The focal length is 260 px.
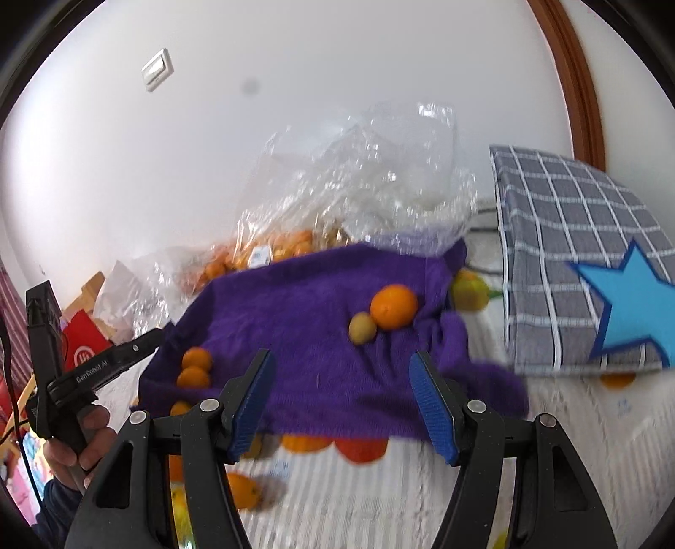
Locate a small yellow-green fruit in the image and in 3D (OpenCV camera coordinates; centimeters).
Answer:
(362, 327), at (1.6, 3.3, 21.1)

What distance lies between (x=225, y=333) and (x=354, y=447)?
8.79 inches

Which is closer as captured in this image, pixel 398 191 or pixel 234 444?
pixel 234 444

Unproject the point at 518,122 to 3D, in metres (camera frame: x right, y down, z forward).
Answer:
(0.319, -0.300, 0.318)

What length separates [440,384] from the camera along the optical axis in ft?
0.273

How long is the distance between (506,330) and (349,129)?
1.294 ft

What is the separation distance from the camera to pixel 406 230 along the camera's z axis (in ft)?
0.922

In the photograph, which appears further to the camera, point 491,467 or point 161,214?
point 161,214

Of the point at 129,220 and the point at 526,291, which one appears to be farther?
the point at 129,220

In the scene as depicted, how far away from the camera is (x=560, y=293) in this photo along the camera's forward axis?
158 mm

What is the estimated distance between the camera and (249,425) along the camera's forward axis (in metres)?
0.073

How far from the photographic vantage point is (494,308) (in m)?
0.205

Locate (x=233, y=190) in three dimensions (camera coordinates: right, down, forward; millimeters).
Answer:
(-226, -204, 481)

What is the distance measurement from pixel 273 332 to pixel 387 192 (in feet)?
0.720

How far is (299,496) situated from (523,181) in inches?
14.80

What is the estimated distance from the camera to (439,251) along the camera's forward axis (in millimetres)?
233

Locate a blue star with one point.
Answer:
(582,262)

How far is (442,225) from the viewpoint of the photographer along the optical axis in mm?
253

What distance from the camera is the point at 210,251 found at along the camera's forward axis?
18.43 inches
